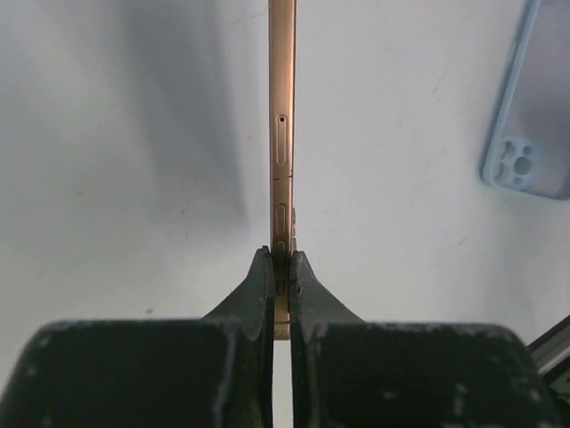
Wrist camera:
what depth is the phone located at (282, 134) at
A. 7.5 cm
B. 11.5 cm
Answer: B. 11.5 cm
Out of pixel (333, 232) and pixel (486, 321), which is closer in?
A. pixel (486, 321)
B. pixel (333, 232)
Answer: B. pixel (333, 232)
camera distance: pixel (114, 265) less than pixel (555, 366)?
A. No
B. Yes
Answer: B. Yes
I want to know how far pixel (14, 169) is from the camera.
A. 10.1 cm
B. 19.4 cm
C. 37.0 cm
Answer: B. 19.4 cm
What's the distance between pixel (110, 195) and pixel (333, 232)?
A. 29.9 cm
B. 15.7 cm
C. 8.3 cm
Answer: B. 15.7 cm
What's the depth of pixel (110, 195) in this frame?
A. 12.7 cm
B. 21.3 cm
Answer: B. 21.3 cm
Tell me the distance from the viewpoint to pixel (163, 316).
A. 51.5 cm
B. 23.8 cm
Answer: B. 23.8 cm
Measure pixel (114, 265) to the phone located at (282, 134), straight line.
A. 25.1 cm
B. 16.3 cm
Answer: B. 16.3 cm
